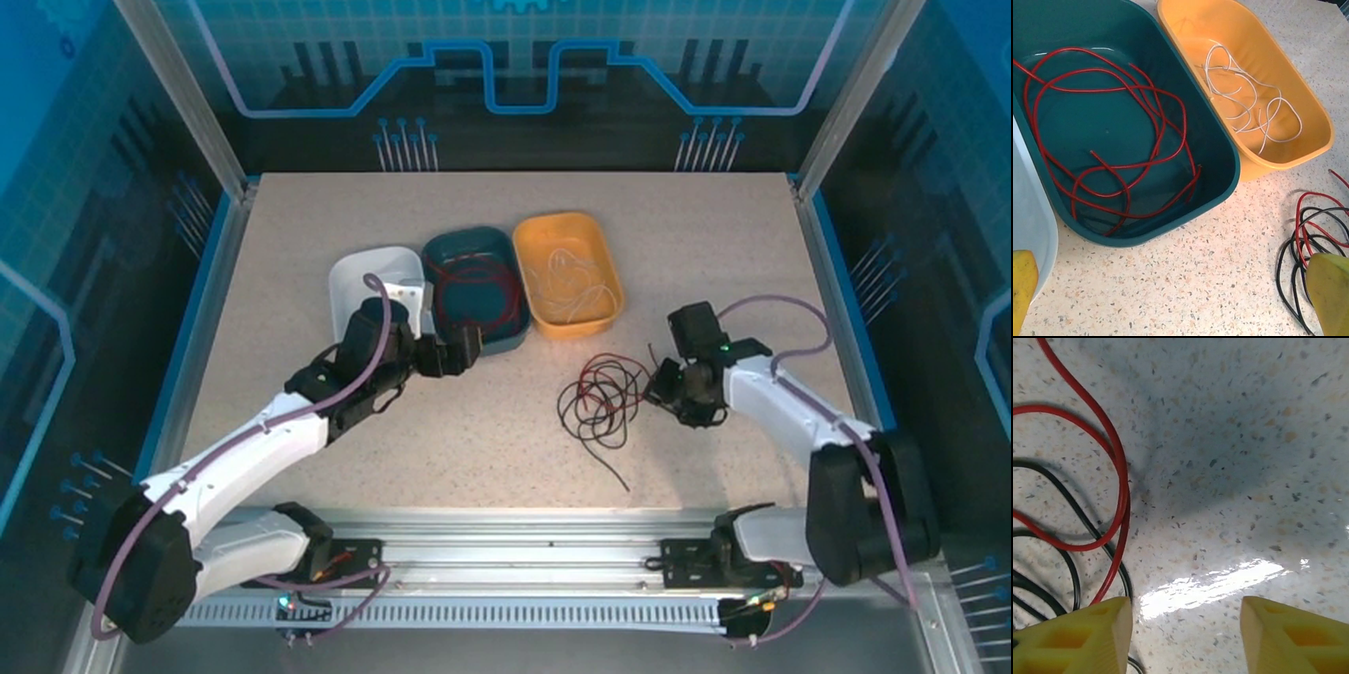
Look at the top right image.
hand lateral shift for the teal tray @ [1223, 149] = right by 5cm
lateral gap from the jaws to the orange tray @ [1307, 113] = right by 17cm
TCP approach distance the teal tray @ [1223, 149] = 17cm
